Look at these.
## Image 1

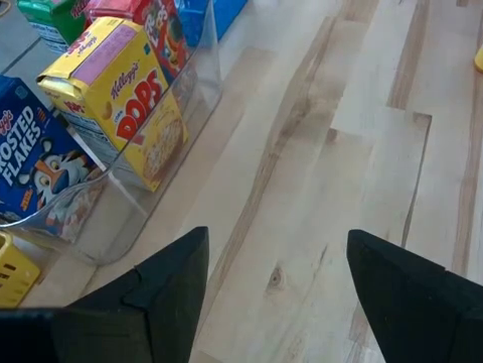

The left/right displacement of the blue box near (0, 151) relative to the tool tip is 17.2 cm to the left.
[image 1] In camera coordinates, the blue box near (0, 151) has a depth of 20.9 cm.
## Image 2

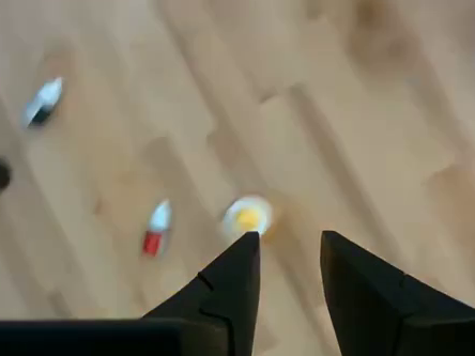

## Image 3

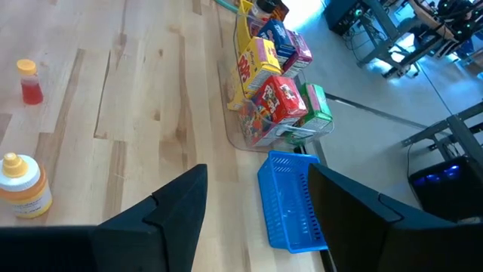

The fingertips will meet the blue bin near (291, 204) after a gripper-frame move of 7.9 cm to the right, 21.4 cm down and 27.1 cm forward.
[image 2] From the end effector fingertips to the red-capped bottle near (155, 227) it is 22.4 cm.
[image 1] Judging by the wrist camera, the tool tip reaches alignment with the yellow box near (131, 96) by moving up.
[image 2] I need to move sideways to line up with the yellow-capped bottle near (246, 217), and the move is 2.7 cm to the left.
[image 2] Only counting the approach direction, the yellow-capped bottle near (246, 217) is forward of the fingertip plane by 18.7 cm.
